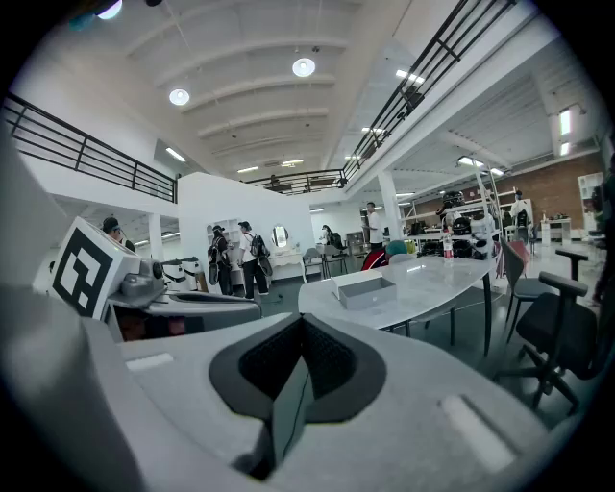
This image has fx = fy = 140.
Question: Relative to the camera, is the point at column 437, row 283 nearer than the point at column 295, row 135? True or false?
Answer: True.

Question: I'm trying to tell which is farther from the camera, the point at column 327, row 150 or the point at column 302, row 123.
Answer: point at column 327, row 150

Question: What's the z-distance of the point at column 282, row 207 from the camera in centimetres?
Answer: 374

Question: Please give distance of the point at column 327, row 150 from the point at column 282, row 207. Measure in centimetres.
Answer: 471

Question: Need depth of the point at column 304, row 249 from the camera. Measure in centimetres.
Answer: 377

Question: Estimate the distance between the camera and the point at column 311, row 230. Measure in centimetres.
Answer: 379

